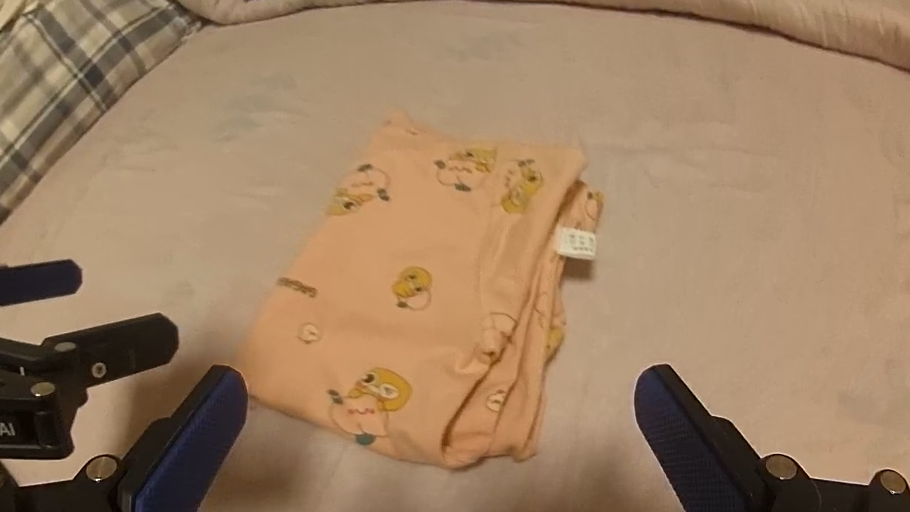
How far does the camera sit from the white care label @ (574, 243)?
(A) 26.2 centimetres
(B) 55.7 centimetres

A

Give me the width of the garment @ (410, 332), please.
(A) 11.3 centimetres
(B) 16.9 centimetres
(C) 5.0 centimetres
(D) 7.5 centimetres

B

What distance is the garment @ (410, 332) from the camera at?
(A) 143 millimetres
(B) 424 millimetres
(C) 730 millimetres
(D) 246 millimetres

D

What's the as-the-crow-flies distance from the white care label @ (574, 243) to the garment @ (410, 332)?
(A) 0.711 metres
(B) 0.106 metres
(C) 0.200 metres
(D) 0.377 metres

B

